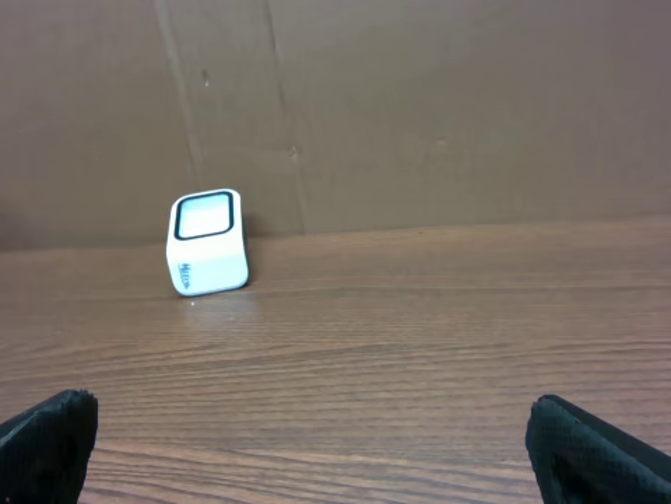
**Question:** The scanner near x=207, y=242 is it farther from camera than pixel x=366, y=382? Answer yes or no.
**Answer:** yes

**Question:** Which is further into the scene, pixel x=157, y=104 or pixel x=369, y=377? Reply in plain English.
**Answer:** Pixel x=157, y=104 is further.

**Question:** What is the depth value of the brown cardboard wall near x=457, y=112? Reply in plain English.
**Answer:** Depth: 0.554 m.

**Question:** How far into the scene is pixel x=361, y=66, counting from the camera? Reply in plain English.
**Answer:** Somewhere near 0.543 m.

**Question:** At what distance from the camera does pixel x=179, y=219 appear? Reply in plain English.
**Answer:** I'd estimate 0.537 m.

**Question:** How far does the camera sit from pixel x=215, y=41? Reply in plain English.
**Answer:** Around 0.551 m.

